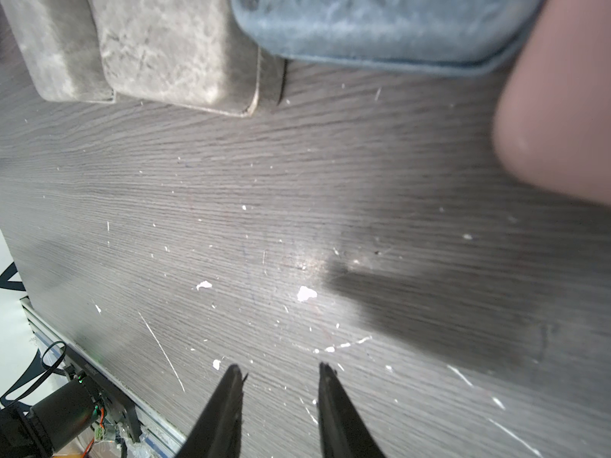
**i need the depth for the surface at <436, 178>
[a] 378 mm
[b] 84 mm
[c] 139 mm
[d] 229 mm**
b

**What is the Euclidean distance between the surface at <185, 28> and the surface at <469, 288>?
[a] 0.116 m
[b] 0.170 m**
a

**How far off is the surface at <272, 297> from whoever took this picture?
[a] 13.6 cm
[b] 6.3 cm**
a

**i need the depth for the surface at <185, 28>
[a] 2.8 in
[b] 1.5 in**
a

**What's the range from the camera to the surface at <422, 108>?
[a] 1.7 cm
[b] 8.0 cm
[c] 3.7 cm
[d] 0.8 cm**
b

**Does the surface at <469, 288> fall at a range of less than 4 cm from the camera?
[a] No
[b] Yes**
a

